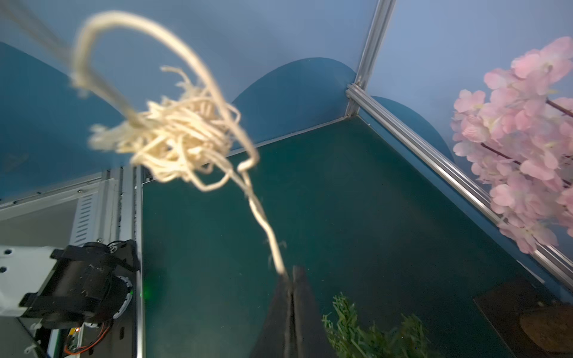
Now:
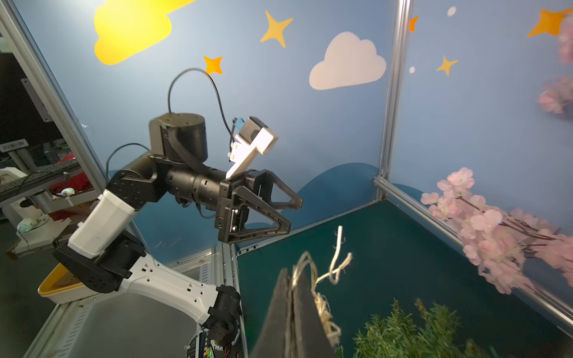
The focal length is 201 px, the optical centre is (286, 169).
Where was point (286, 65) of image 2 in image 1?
out of view
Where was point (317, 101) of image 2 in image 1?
out of view
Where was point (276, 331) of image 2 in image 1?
on the gripper
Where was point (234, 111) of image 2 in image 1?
out of view
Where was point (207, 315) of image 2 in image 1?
[12, 312]
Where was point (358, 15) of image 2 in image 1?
out of view
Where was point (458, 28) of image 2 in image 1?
out of view
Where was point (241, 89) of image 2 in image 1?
out of view
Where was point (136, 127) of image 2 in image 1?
out of view
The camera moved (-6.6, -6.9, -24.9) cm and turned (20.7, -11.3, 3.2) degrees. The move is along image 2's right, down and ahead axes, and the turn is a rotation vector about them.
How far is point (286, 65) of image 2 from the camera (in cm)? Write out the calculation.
In image 1: out of view, so can't triangulate
Depth ≈ 64.4 cm
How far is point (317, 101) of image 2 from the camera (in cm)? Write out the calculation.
In image 1: out of view, so can't triangulate
Depth ≈ 73.1 cm
